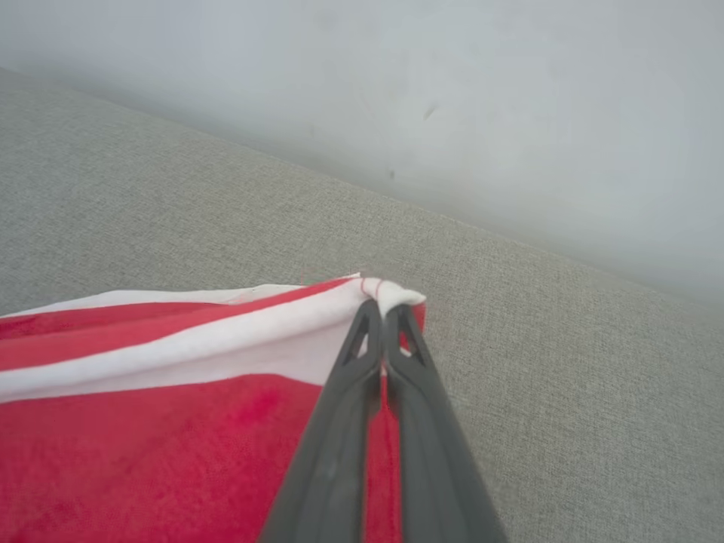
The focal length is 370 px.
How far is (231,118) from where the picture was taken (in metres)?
0.457

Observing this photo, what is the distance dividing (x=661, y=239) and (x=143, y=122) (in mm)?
476

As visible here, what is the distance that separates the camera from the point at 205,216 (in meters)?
0.250

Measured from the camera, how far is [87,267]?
221 millimetres

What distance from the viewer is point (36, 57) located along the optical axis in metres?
0.520

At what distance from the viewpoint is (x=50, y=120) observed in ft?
1.005

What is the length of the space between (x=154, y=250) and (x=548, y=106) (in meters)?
0.320

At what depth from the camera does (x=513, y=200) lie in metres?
0.372

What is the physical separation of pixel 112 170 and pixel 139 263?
0.305 feet

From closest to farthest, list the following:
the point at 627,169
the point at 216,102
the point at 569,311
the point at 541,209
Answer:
the point at 569,311 → the point at 627,169 → the point at 541,209 → the point at 216,102

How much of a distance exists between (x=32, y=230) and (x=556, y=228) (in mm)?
423

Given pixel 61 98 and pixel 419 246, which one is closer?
pixel 419 246

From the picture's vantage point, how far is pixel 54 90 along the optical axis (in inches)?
13.18

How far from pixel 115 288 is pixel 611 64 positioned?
0.371 m

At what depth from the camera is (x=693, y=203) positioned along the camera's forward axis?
1.006 feet

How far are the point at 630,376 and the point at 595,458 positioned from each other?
0.058 metres

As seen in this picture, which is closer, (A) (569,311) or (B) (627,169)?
(A) (569,311)

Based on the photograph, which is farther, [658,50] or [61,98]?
[61,98]

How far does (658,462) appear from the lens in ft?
0.535

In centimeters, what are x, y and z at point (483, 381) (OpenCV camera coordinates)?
(6.5, 5.9, 18.7)

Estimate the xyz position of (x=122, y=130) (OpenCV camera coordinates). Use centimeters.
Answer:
(-18.3, -10.8, 30.3)

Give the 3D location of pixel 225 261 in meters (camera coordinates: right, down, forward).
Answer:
(-0.081, -0.006, 0.228)

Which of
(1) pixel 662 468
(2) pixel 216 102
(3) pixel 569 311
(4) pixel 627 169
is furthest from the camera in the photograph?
(2) pixel 216 102
